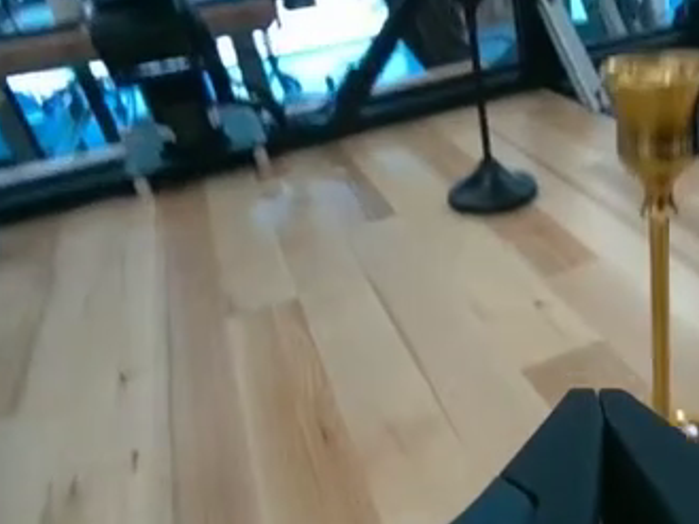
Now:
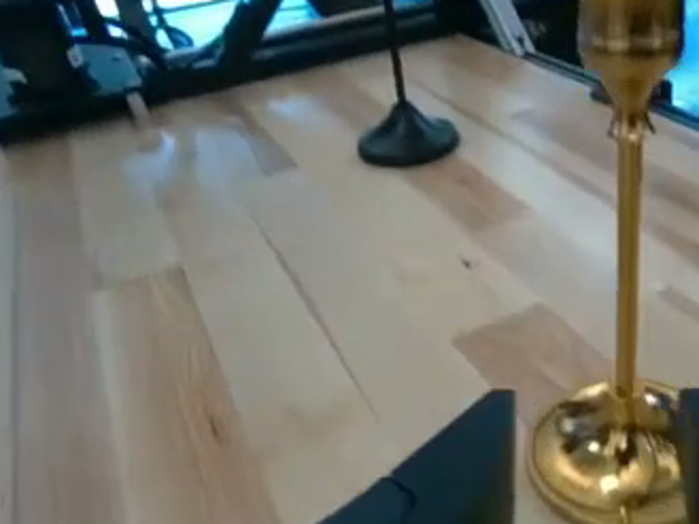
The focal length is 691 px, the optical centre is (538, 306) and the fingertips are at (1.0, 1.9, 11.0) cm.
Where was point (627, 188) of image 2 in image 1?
[657, 256]
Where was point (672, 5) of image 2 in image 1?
[687, 123]
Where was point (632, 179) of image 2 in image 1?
[660, 249]
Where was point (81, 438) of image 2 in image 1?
[222, 438]
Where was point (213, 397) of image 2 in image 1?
[324, 411]
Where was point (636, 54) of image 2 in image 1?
[661, 157]
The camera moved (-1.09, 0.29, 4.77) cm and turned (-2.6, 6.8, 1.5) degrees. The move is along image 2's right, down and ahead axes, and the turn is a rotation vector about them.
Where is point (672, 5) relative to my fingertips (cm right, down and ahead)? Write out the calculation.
Same point in image 1: (687, 123)
Lens distortion: small
Without the rotation = (687, 123) rotated by (2.6, -6.8, -1.5) degrees = (599, 90)
Parallax in y = 90 − 5 = 85 px
Pixels from centre = 90 − 306 = -216 px
Depth = (focal length × move down − pixels from centre × move ahead) ÷ parallax = (691 × 0.29 − (-216) × 4.77) ÷ 85 = (200.39 − (-1030.32)) ÷ 85 = 1230.71 ÷ 85 = 14.5 cm
Right of the camera = (x − centre x) × depth ÷ focal length = (672 − 538) × 14.5 ÷ 691 = 2.8 cm
Down from the camera = (y − centre y) × depth ÷ focal length = (5 − 306) × 14.5 ÷ 691 = -6.3 cm
Offset = (right, down, depth) − fingertips = (2.8, -6.3, 14.5) − (1.0, 1.9, 11.0) = (1.8, -8.2, 3.5) cm
Between the fingers? no
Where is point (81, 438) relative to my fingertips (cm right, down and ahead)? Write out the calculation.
Same point in image 1: (222, 438)
Lens distortion: too large to triangulate
Depth ≈ 26.8 cm
Right of the camera ≈ -17.9 cm
Down from the camera ≈ 5.2 cm
Offset = (right, down, depth) − fingertips = (-17.9, 5.2, 26.8) − (1.0, 1.9, 11.0) = (-18.9, 3.3, 15.8) cm
Between the fingers? no
